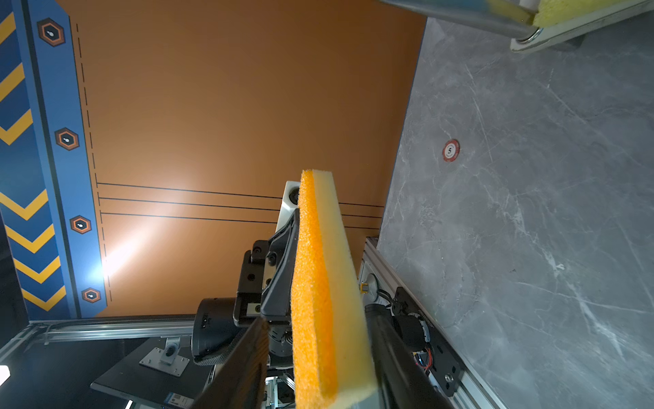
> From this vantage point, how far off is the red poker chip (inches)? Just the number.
17.3
